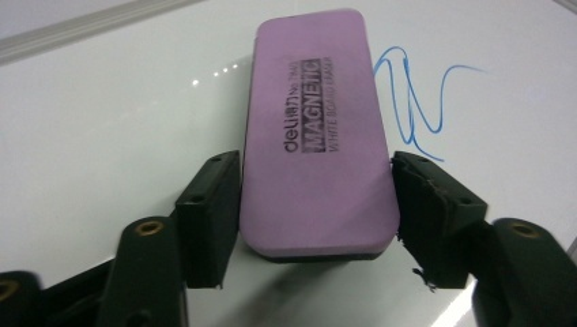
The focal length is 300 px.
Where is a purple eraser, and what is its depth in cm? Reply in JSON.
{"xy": [319, 207], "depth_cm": 8.7}
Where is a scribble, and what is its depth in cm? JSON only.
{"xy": [414, 104], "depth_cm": 16.8}
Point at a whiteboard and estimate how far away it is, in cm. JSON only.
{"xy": [123, 105], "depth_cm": 14.3}
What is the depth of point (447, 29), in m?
0.21
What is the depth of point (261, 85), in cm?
11.0
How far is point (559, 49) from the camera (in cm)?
21.4
